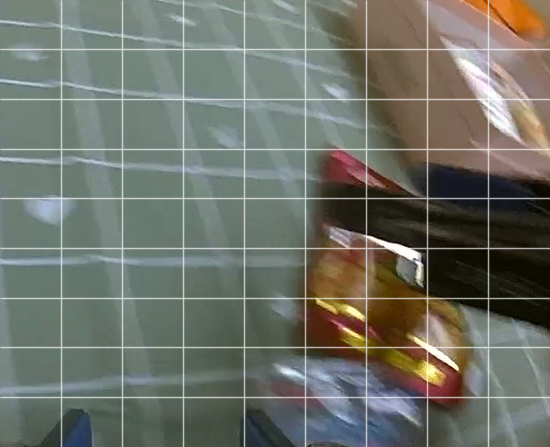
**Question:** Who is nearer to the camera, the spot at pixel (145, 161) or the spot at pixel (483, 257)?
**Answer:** spot at pixel (483, 257)

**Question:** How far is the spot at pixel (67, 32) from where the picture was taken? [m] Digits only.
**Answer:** 0.270

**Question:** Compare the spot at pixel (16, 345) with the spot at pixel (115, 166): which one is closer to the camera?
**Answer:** spot at pixel (16, 345)

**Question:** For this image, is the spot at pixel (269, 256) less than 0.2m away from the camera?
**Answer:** no

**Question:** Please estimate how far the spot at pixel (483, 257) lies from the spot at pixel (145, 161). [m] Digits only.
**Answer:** 0.158

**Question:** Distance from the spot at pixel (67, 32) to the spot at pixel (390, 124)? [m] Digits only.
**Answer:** 0.211

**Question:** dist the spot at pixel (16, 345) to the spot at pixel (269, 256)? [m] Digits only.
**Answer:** 0.115

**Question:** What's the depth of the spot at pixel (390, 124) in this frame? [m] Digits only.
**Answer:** 0.367

